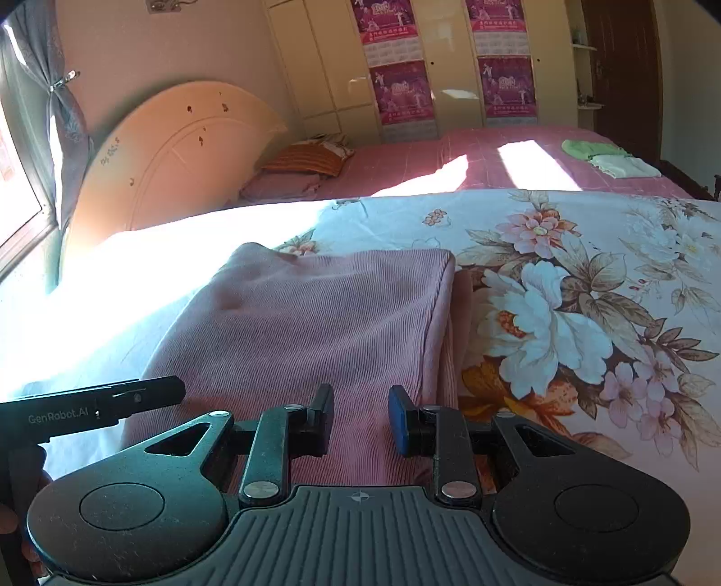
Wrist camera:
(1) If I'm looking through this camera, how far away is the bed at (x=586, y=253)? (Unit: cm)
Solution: 28.6 centimeters
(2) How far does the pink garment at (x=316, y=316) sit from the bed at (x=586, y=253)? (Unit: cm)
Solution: 27.6 centimeters
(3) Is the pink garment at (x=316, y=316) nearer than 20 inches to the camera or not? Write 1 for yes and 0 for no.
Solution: 1
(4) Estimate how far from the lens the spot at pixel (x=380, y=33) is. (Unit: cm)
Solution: 166.5 centimeters
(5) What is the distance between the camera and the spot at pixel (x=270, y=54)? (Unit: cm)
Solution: 172.7 centimeters
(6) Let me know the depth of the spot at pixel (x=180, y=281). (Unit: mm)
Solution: 420 millimeters
